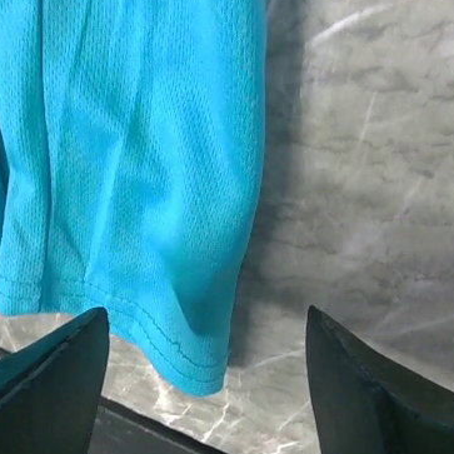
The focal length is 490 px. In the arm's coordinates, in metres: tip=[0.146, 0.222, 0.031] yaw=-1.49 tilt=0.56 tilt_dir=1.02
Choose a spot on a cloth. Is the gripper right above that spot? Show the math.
Cloth: pixel (41, 128)
Going straight down, the gripper lands at: (216, 307)
Error right in the picture ~ -0.061 m
Error up in the picture ~ 0.048 m
Picture right, in the arm's axes = (cos(yaw), sin(yaw)) = (cos(-1.49), sin(-1.49)) = (0.081, -0.997)
Picture up, in the arm's axes = (-sin(yaw), cos(yaw)) = (0.997, 0.081)
Move = error right * picture right + error up * picture up = -0.061 * (0.081, -0.997) + 0.048 * (0.997, 0.081) = (0.043, 0.065) m
Goal = tip + move = (0.146, 0.222) + (0.043, 0.065) = (0.189, 0.287) m
Distance to move = sqrt(0.043**2 + 0.065**2) = 0.078 m
Lined up (within 0.02 m)? 0.078 >= 0.02, so no
